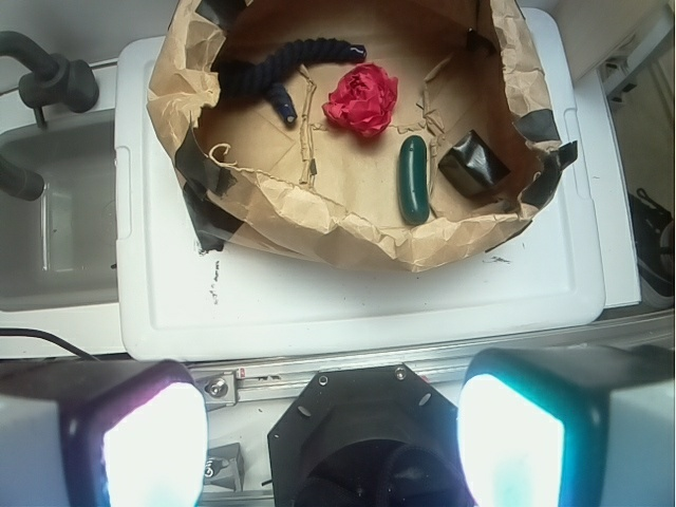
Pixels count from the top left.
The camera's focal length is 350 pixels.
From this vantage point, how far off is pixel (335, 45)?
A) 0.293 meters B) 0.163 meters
A)
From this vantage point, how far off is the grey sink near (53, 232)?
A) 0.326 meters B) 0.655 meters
A)
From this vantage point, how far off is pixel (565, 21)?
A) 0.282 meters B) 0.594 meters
A)
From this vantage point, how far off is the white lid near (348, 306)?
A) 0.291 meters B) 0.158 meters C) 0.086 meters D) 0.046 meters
A)
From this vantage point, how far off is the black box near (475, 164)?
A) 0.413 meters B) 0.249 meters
B)
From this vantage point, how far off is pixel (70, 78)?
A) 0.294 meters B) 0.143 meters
A)
